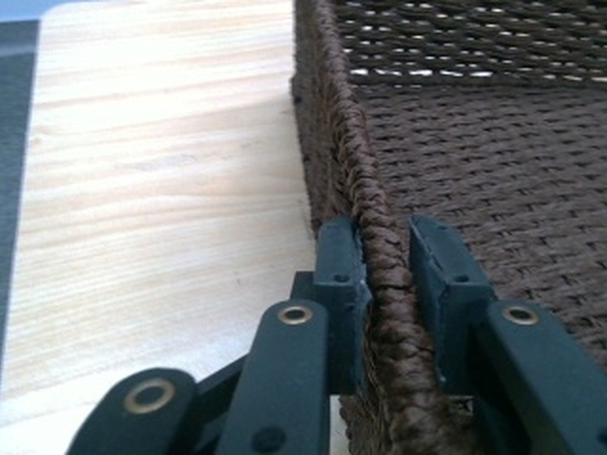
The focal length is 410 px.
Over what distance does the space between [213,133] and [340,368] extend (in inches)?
9.13

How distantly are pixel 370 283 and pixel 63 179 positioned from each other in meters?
0.233

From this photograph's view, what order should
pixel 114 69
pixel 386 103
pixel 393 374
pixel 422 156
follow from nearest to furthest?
pixel 393 374
pixel 422 156
pixel 386 103
pixel 114 69

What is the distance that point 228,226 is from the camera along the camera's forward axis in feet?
0.778

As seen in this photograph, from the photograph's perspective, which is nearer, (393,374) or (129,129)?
(393,374)

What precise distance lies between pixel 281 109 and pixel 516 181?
0.166 metres

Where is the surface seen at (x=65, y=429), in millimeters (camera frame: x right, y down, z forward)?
(-97, 83, 178)

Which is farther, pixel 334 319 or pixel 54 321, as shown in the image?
pixel 54 321

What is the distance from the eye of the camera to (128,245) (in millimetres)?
230

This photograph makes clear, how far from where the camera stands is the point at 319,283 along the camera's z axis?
0.253ft

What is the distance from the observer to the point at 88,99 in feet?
0.979

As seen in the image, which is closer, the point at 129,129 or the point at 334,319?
the point at 334,319

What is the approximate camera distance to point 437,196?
8.69 inches

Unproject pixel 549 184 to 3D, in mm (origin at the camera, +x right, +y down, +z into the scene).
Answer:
(144, -25, 228)

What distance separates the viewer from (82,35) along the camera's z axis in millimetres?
344

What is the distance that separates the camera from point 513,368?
0.190 ft

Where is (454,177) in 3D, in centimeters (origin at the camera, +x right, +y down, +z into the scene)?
(8.7, -2.9, 23.0)

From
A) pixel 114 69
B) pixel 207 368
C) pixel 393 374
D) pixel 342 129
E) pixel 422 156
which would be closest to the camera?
pixel 393 374

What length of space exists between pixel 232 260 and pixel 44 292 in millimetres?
91

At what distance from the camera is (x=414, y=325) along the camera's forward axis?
79mm

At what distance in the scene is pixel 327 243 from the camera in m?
0.092

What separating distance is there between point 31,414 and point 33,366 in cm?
2.1

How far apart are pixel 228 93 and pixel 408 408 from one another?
0.281 m
